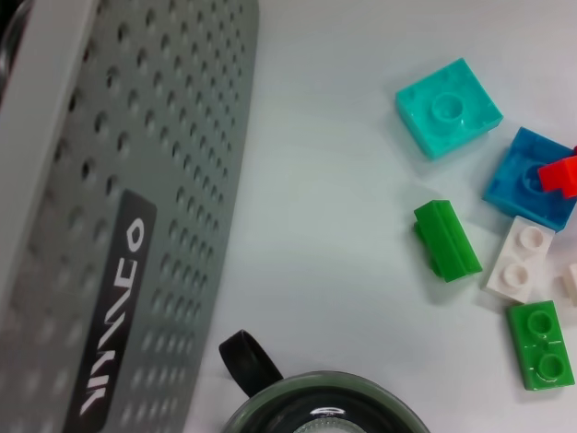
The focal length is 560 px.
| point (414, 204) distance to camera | 23.6 centimeters |
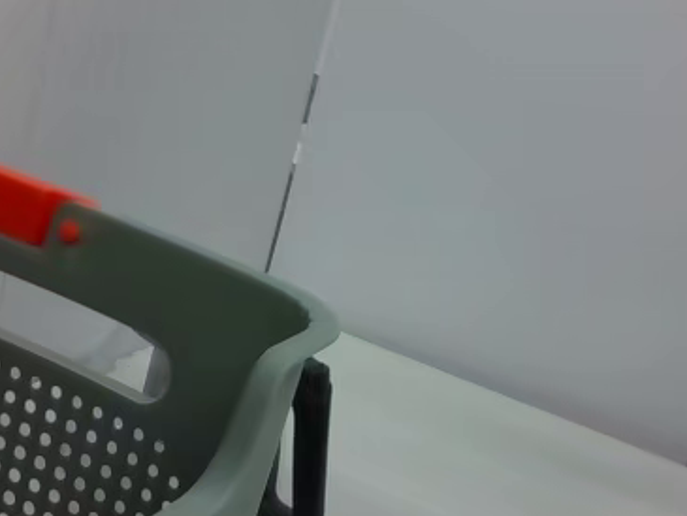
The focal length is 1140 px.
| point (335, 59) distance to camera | 98.4 centimeters |
